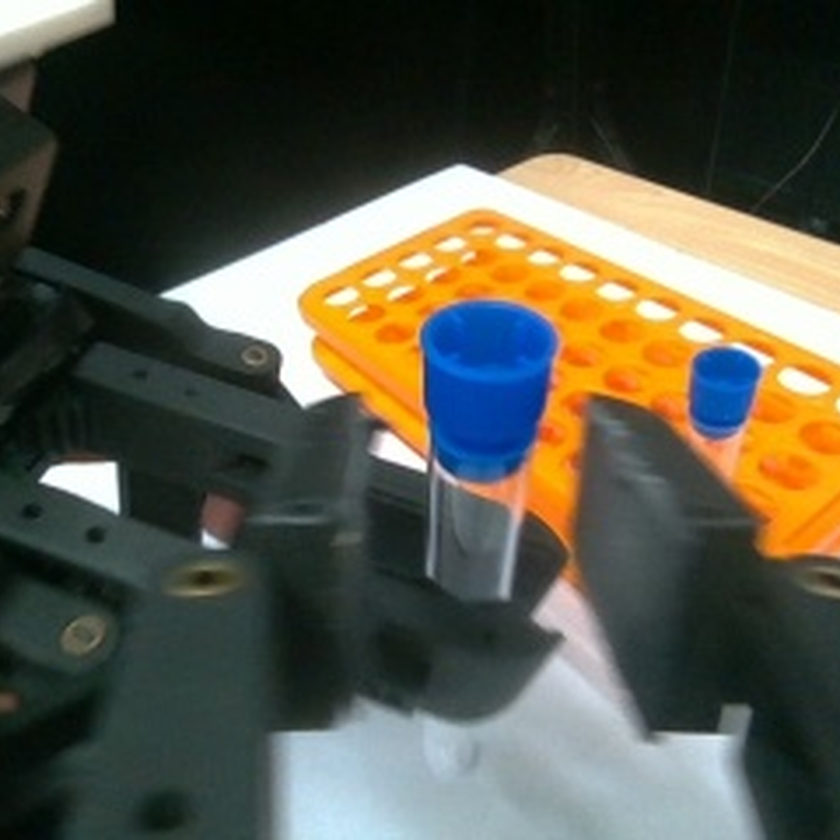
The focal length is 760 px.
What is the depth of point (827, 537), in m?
0.230
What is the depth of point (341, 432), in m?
0.115
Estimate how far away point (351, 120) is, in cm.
121.7
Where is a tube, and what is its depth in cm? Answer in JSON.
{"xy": [481, 463], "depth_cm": 9.2}
